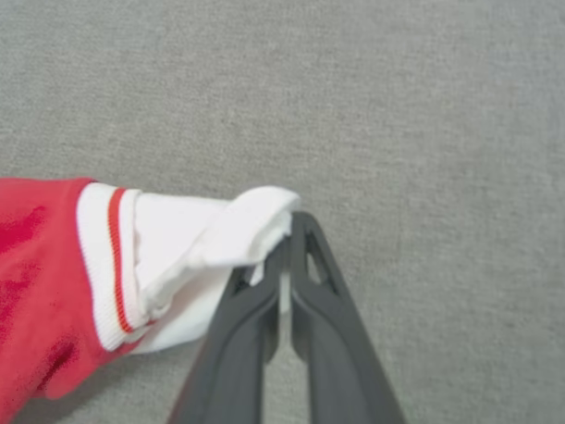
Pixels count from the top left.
Pick the farther one: the point at (397, 259) or the point at (15, 315).
A) the point at (15, 315)
B) the point at (397, 259)
=> B
Pick the farther one: the point at (402, 223) or the point at (85, 42).
A) the point at (85, 42)
B) the point at (402, 223)
=> A
does the camera sit more than 27 cm from the point at (313, 193)
A) No
B) Yes
=> A
I want to know how far the point at (348, 239) is from the camera.
A) 86 cm
B) 42 cm
C) 20 cm
D) 10 cm
=> C
The point at (452, 171) — depth?
A) 21 cm
B) 39 cm
=> A
